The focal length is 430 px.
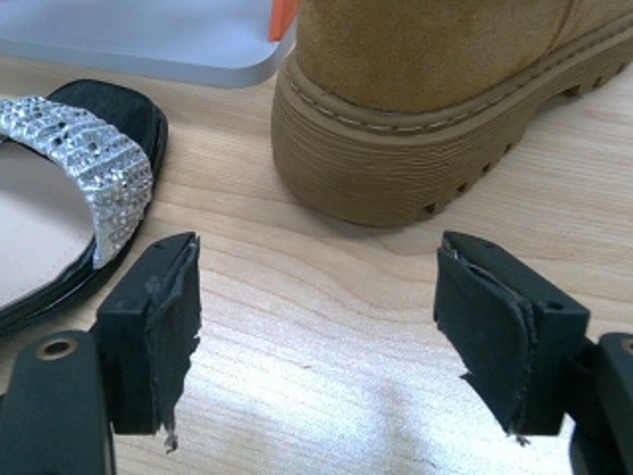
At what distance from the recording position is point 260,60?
233mm

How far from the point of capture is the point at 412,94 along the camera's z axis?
0.139 m

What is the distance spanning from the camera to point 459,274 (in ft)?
0.297

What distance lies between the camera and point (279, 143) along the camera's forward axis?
0.573ft

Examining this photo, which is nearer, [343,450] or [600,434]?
[600,434]

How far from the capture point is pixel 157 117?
0.652ft

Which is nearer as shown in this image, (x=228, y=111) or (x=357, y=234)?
(x=357, y=234)

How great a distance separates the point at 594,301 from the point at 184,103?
20.6cm

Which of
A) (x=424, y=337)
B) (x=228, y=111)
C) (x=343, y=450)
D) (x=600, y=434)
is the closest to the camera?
(x=600, y=434)

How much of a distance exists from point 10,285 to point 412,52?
15.0cm

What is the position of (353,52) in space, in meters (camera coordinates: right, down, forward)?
(0.011, -0.057, 0.135)

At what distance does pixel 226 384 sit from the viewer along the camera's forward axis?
0.461ft

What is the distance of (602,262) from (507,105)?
0.068m

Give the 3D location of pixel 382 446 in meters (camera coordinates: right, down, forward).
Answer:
(0.020, 0.062, 0.130)

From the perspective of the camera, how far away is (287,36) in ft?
0.824

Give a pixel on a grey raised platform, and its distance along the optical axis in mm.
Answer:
(121, 30), 261 mm

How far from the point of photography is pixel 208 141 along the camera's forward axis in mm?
211

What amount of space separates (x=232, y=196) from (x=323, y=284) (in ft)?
0.195
